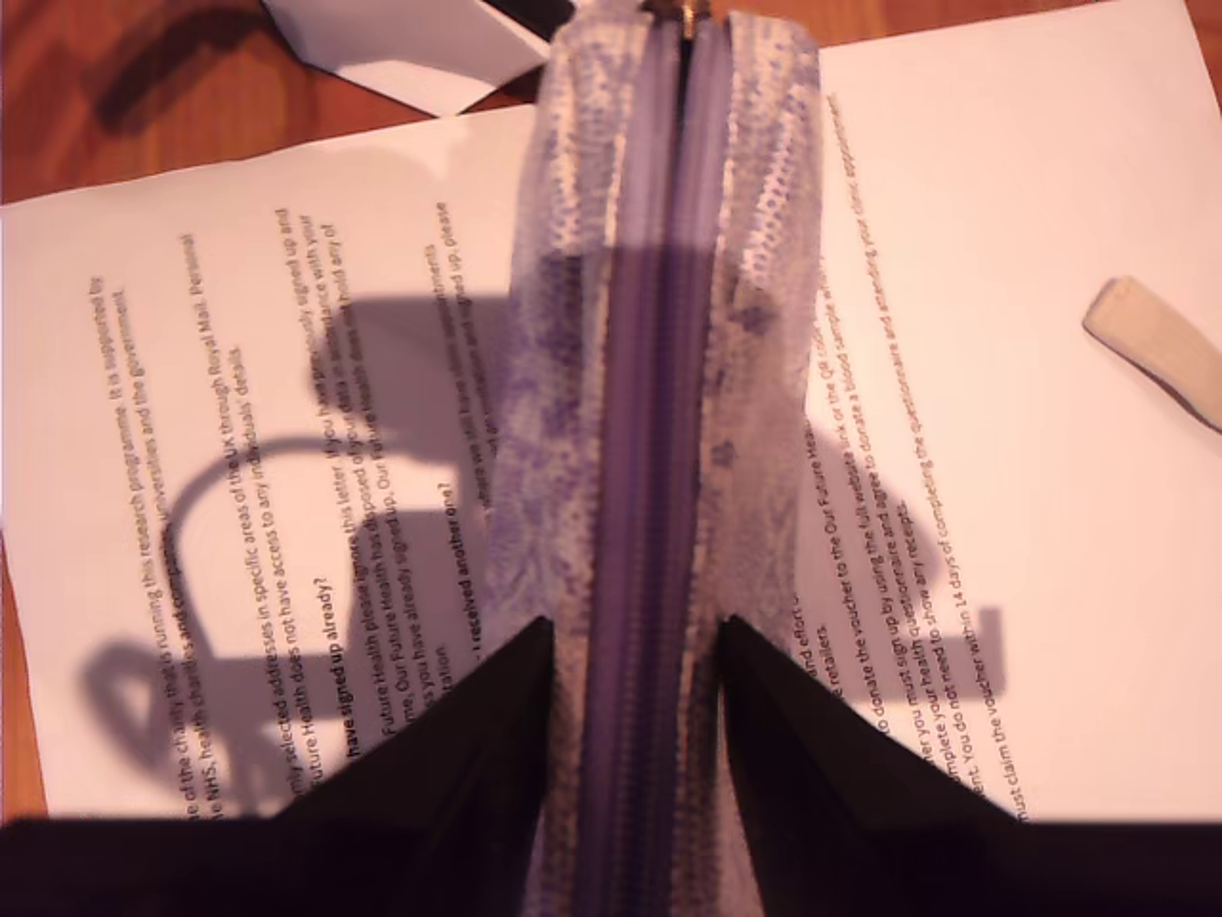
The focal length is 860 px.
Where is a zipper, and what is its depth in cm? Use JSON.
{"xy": [676, 132], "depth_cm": 11.6}
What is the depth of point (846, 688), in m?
0.196
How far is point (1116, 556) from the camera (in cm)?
20.3
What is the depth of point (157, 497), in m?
0.192
